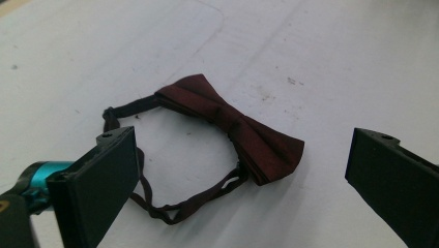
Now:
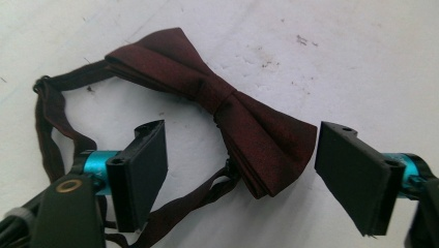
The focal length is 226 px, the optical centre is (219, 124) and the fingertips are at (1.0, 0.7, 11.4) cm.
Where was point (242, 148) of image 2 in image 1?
[248, 151]
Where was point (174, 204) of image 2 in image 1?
[196, 197]
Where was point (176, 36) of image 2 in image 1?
[200, 79]
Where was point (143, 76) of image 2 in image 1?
[179, 106]
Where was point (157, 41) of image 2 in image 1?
[187, 83]
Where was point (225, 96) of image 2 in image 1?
[235, 118]
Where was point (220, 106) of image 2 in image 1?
[232, 126]
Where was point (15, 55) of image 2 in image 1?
[85, 94]
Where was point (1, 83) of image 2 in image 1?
[75, 113]
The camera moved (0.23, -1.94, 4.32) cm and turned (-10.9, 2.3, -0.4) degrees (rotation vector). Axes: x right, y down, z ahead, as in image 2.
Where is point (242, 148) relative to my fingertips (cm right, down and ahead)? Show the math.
In image 1: (248, 151)
Lens distortion: small
Corrected for the turn = (248, 151) rotated by (10.9, -2.3, 0.4) degrees = (239, 108)
Disparity in y = 108 - 148 = -40 px
Pixels from centre = 108 - 124 = -16 px
Depth = (focal length · move down - pixels from centre · move ahead) / disparity = (226 · (-1.94) - (-16) · 4.32) / (-40) = (-438.44 - (-69.12)) / (-40) = -369.32 / (-40) = 9.2 cm
Right of the camera = (x - centre x) · depth / focal length = (242 - 219) · 9.2 / 226 = 0.9 cm
Down from the camera = (y - centre y) · depth / focal length = (148 - 124) · 9.2 / 226 = 1.0 cm
Offset = (right, down, depth) - fingertips = (0.9, 1.0, 9.2) - (1.0, 0.7, 11.4) = (-0.1, 0.3, -2.2) cm
Between the fingers? yes
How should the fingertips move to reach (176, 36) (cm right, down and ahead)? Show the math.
In image 1: (200, 79)
Lens distortion: small
Corrected for the turn = (200, 79) rotated by (10.9, -2.3, 0.4) degrees = (190, 31)
Disparity in x = 190 - 176 = 14 px
Pixels from centre = 190 - 219 = -29 px
Depth = (focal length · move right - pixels from centre · move ahead) / disparity = (226 · 0.23 - (-29) · 4.32) / 14 = (51.98 - (-125.28)) / 14 = 177.26 / 14 = 12.7 cm
Right of the camera = (x - centre x) · depth / focal length = (176 - 219) · 12.7 / 226 = -2.4 cm
Down from the camera = (y - centre y) · depth / focal length = (36 - 124) · 12.7 / 226 = -4.9 cm
Offset = (right, down, depth) - fingertips = (-2.4, -4.9, 12.7) - (1.0, 0.7, 11.4) = (-3.4, -5.6, 1.3) cm
Between the fingers? no
